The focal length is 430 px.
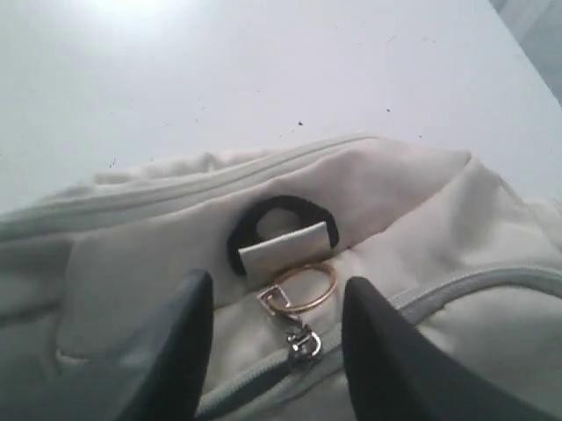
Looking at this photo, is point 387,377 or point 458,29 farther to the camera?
point 458,29

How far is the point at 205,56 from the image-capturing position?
421 millimetres

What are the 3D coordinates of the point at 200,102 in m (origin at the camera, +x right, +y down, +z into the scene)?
(-0.072, -0.082, 0.393)

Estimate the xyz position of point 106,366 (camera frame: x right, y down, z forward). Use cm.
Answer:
(-2.9, 2.9, 7.2)

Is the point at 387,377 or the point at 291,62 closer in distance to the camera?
the point at 387,377

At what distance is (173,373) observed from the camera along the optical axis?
7.8cm

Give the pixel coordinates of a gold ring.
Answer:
(332,283)

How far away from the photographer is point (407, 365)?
0.076 metres

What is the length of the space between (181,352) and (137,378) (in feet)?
0.056

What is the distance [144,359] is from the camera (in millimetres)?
74

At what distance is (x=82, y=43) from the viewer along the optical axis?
0.412 meters

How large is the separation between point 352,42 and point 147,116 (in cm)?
22.6

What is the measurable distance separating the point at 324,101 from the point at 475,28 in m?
0.218

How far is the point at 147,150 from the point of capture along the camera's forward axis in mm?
362

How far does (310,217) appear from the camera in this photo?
0.224 meters

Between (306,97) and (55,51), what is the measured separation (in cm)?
23.6

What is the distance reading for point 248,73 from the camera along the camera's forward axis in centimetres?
41.7

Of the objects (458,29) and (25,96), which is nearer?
(25,96)
